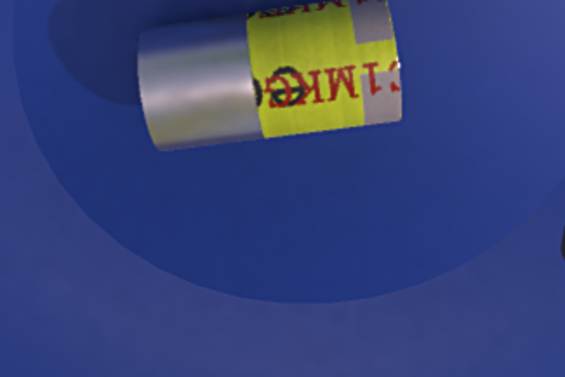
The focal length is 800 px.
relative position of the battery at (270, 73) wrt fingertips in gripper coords To get to the battery at (270, 73): 0.0 inches to the right, 0.2 inches up and 1.9 inches forward.
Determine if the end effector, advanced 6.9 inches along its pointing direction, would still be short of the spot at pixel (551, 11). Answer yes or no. no
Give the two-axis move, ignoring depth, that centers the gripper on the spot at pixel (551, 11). Roughly 2.4 inches to the right and 0.4 inches up.
